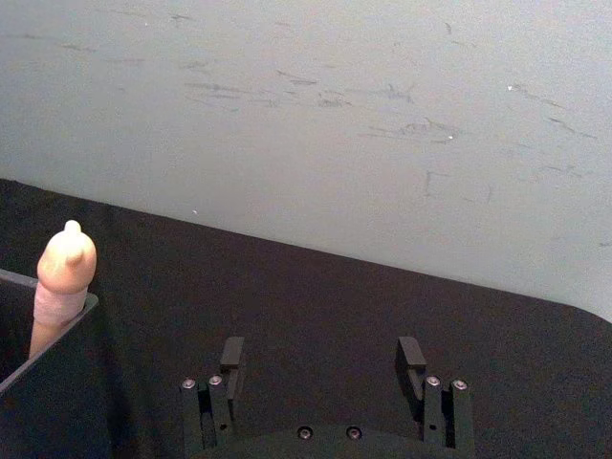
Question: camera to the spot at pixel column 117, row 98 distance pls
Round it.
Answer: roughly 40 cm

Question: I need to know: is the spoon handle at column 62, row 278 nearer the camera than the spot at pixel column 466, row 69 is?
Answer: yes

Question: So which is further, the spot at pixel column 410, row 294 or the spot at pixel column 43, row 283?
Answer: the spot at pixel column 410, row 294

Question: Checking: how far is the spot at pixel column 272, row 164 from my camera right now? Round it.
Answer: roughly 40 cm

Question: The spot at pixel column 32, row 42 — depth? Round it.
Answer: roughly 39 cm

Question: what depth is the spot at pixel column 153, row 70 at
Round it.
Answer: roughly 38 cm

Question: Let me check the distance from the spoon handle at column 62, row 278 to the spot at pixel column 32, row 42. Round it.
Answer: roughly 40 cm

